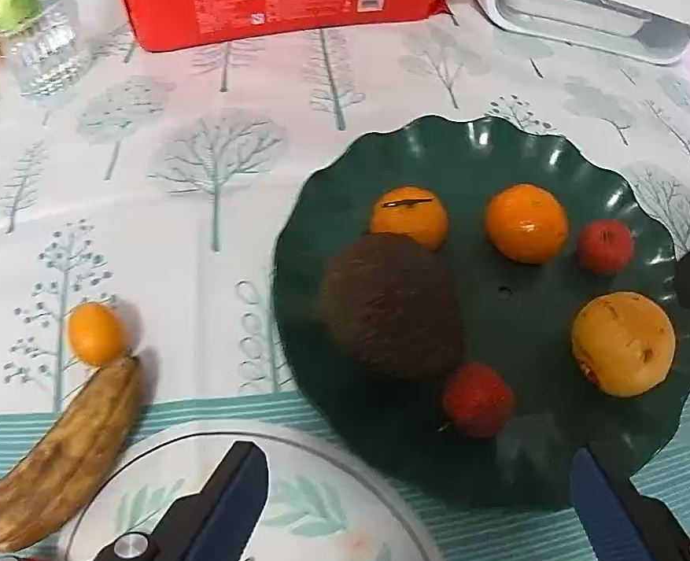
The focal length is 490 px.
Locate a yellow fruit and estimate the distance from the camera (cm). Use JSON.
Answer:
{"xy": [623, 344], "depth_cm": 19.5}

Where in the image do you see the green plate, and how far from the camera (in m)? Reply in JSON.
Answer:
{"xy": [480, 145], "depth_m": 0.297}

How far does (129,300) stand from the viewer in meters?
0.261

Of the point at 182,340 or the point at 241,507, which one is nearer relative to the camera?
the point at 241,507

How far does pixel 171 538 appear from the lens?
77 mm

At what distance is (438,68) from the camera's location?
1.224 feet

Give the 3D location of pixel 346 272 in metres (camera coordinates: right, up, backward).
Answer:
(0.001, 0.003, -0.207)

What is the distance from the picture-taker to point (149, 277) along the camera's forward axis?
0.268 metres

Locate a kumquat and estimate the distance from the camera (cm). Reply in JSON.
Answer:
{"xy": [98, 332], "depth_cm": 22.4}

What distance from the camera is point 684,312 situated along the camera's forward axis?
0.759 ft

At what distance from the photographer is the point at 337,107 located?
343 millimetres

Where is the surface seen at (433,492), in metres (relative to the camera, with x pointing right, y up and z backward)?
(0.035, -0.088, -0.184)

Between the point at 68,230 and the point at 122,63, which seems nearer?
the point at 68,230

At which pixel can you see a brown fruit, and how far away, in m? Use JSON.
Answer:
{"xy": [393, 316], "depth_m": 0.199}

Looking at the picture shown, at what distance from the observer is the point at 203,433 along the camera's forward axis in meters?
0.223

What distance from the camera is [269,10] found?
372 mm

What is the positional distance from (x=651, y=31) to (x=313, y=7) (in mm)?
347

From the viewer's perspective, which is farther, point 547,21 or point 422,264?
point 547,21

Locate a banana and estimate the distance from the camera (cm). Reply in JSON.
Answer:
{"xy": [55, 468], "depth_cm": 18.2}

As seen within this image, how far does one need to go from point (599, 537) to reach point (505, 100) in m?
0.347

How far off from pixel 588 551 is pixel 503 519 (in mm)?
49

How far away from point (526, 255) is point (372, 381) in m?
0.109
